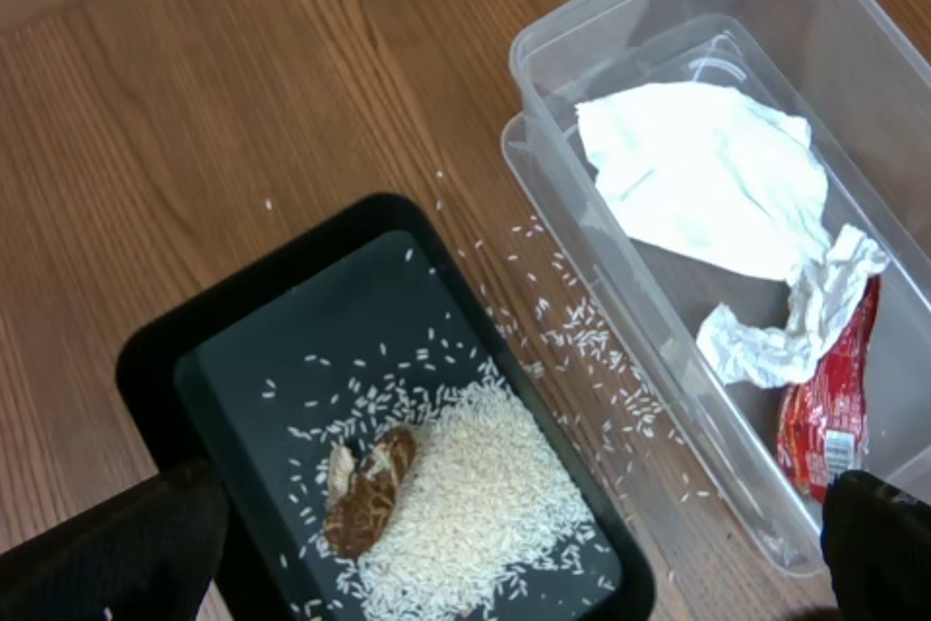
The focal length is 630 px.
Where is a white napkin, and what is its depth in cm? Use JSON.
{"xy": [712, 177], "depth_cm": 39.1}
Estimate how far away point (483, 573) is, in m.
0.35
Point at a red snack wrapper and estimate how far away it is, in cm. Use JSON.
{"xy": [821, 437], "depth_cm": 35.7}
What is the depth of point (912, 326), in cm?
39.7
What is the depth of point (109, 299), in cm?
38.4
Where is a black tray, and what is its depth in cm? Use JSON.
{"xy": [334, 297], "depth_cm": 38.5}
